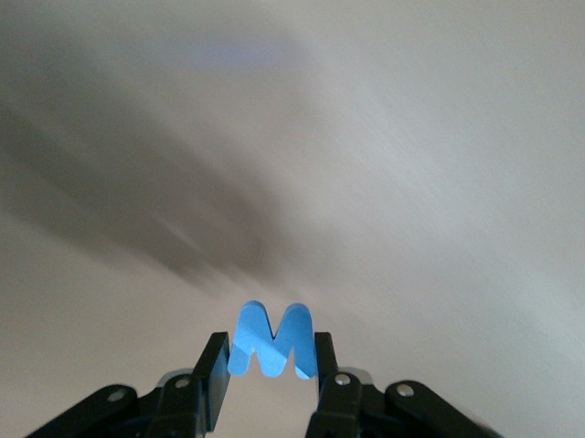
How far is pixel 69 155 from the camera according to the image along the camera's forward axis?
0.182m

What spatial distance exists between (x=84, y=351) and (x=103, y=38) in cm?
18.5

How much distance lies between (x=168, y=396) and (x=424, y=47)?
0.182m

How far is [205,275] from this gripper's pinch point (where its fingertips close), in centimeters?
6.6

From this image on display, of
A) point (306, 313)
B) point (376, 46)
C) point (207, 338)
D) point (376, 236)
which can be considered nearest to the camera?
point (306, 313)

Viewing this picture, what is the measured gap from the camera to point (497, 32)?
0.555 ft

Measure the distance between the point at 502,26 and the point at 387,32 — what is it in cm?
5.6

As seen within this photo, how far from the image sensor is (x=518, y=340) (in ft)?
0.761

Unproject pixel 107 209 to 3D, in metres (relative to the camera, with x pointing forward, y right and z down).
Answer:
(0.192, -0.102, -0.006)

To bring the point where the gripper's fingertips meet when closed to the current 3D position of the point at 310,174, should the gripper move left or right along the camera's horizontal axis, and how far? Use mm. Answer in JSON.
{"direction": "right", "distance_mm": 19}

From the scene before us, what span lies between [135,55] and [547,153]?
0.717ft

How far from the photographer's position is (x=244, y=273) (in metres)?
0.208

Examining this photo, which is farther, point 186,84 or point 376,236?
point 376,236

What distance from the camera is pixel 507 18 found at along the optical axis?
0.167 m

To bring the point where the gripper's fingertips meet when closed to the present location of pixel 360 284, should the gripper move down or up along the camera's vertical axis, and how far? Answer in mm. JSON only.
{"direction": "up", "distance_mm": 21}

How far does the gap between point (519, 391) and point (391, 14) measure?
26.0cm

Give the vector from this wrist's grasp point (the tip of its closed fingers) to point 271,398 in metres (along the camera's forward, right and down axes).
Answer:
(0.078, -0.005, 0.063)

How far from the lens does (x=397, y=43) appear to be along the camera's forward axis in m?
0.169

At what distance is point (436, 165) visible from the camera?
0.190 m

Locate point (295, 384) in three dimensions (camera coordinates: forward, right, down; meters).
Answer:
(0.238, 0.001, 0.111)

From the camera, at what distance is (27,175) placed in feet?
0.605

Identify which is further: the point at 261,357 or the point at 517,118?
the point at 517,118

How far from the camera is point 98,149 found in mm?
181

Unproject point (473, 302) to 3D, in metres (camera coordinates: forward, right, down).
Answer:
(0.220, 0.112, 0.052)

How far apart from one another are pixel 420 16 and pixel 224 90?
0.100 m

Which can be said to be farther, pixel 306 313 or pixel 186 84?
pixel 186 84

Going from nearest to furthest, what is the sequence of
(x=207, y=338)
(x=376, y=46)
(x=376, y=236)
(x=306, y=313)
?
(x=306, y=313) → (x=376, y=46) → (x=376, y=236) → (x=207, y=338)
